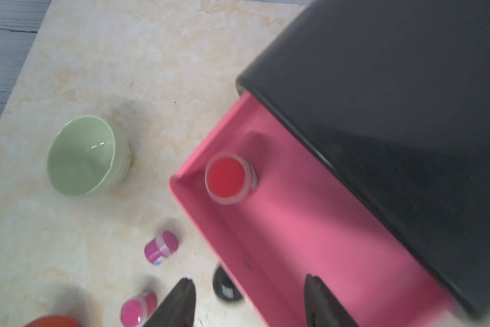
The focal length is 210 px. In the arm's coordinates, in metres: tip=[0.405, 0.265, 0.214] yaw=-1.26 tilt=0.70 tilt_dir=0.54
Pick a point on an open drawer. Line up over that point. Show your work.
Open drawer: pixel (312, 237)
Where the gripper would land: (270, 248)
Offset right in the picture ≈ 0.032 m
Offset up in the picture ≈ 0.010 m
Picture right, in the arm's axes = (cos(yaw), sin(yaw)) = (cos(-1.26), sin(-1.26)) = (0.306, -0.952)
Picture up, in the arm's axes = (-sin(yaw), cos(yaw)) = (0.952, 0.306)
Move = offset right × picture right + offset up × picture up = 0.032 × (0.306, -0.952) + 0.010 × (0.952, 0.306) = (0.019, -0.027) m
Target = tip + move = (0.405, 0.265) + (0.019, -0.027) = (0.424, 0.238) m
Distance to move = √(0.019² + (-0.027)²) = 0.033 m
Lined up to begin with (within 0.02 m)? 0.033 ≥ 0.02, so no
